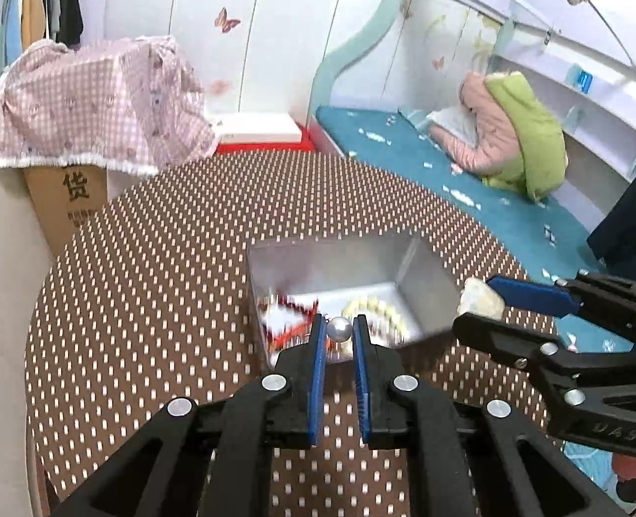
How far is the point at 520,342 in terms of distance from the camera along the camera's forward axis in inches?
4.18

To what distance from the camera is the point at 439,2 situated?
1140 millimetres

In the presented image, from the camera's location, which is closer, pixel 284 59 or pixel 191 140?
pixel 191 140

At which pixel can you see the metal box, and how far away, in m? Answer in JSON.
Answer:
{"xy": [333, 258], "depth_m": 0.235}

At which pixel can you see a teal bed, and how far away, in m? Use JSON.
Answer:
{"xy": [462, 176], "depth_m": 1.201}

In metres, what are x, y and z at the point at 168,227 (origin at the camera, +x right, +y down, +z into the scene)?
(-0.161, -0.032, 0.298)

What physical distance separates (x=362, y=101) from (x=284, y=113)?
44.6 centimetres

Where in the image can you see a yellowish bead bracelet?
(378, 310)

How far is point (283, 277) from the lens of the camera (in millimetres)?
235

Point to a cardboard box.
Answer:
(65,205)

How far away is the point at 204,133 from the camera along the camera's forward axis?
1.145 meters

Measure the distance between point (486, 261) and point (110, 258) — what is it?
0.426 m

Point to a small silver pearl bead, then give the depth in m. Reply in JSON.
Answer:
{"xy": [339, 329], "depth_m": 0.126}

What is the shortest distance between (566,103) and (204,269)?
69.97 inches

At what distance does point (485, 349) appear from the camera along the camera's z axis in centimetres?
11.9

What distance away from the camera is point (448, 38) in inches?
51.82

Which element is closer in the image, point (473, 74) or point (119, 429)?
point (119, 429)

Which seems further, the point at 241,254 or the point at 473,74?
the point at 473,74

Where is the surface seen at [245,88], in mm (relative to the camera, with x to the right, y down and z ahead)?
(-379, -846, 1330)

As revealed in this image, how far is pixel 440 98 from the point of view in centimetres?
160.6

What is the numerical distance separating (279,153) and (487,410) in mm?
450

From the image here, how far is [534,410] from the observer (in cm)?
19.8
